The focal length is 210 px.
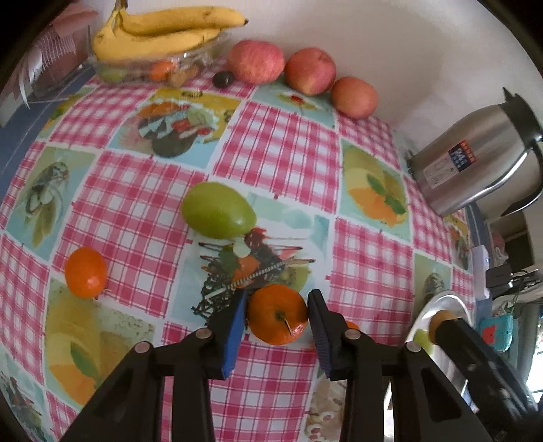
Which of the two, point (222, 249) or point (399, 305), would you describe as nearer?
point (222, 249)

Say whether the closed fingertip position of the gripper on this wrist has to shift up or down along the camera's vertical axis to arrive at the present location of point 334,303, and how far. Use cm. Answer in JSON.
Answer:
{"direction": "down", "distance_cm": 2.1}

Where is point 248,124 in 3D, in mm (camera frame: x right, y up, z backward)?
(-28, 122, -196)

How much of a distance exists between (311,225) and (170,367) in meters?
0.155

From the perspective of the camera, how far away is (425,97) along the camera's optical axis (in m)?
0.234

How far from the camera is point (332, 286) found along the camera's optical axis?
173 mm

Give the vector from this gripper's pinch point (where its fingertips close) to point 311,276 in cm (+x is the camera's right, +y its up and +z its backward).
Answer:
(3.0, 0.4, -3.9)

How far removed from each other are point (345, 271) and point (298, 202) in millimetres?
76

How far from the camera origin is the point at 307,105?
24.4 cm

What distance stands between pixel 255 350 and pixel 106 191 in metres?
0.182

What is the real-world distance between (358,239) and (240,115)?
0.598 ft

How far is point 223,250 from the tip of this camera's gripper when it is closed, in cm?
5.3

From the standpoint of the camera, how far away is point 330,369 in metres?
0.065

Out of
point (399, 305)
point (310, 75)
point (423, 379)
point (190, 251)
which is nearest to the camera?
point (423, 379)

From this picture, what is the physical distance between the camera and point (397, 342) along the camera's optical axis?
177mm

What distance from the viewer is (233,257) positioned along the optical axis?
15.6 centimetres

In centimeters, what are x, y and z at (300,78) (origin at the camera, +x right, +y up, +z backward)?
(3.5, 22.2, -22.3)

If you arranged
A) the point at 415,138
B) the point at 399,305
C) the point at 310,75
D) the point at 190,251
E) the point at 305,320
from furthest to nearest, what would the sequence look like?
the point at 415,138, the point at 310,75, the point at 399,305, the point at 190,251, the point at 305,320

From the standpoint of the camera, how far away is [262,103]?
0.216 m

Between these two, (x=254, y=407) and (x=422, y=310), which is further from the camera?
(x=422, y=310)

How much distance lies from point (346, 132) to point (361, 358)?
0.273m

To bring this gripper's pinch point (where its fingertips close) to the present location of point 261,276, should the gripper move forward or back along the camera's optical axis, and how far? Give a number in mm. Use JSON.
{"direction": "forward", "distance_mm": 27}

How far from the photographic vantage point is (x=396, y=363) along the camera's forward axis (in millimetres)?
62

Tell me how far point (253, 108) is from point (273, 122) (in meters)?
0.031

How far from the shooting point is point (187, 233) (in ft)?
0.491

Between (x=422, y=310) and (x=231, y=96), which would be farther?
(x=231, y=96)

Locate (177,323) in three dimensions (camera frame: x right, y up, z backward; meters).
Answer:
(-0.069, -0.060, -0.128)
